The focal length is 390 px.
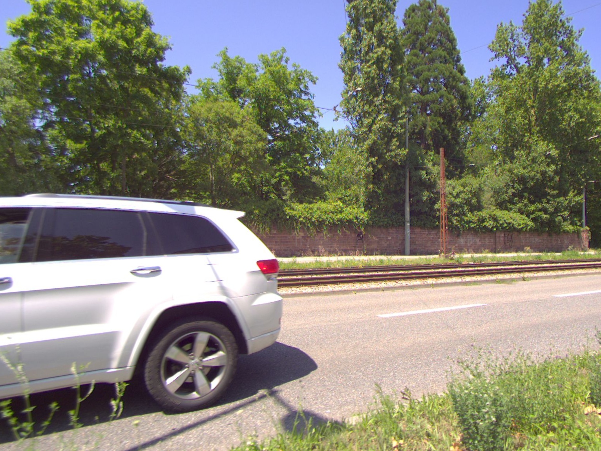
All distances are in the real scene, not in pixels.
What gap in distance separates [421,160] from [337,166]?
50.7 metres

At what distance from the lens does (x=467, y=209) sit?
31.8 meters

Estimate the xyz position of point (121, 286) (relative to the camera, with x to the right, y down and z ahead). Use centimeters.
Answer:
(-139, 46, 311)

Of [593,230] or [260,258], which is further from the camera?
[593,230]

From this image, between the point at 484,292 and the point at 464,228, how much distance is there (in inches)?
932

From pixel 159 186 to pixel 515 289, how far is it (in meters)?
32.9

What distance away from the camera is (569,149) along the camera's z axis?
40.7m

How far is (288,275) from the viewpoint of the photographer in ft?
12.3

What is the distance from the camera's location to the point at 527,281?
13240mm

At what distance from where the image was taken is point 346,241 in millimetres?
26995

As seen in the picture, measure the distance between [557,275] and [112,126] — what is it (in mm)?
20565

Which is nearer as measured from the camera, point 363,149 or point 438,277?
point 438,277

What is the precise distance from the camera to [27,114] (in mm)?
19889

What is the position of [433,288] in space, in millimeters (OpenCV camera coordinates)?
(4020, 1838, 11383)

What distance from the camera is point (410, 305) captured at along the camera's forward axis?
853cm

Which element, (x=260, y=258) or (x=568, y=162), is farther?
(x=568, y=162)

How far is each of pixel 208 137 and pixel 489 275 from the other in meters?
15.8

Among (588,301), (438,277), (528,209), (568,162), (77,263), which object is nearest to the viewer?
(77,263)

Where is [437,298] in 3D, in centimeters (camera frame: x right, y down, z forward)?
(338, 174, 932)

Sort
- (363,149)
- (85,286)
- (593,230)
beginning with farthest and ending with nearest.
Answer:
(593,230) → (363,149) → (85,286)

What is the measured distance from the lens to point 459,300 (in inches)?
356

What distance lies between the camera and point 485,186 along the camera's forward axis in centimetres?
3668

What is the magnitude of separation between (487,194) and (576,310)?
29437mm
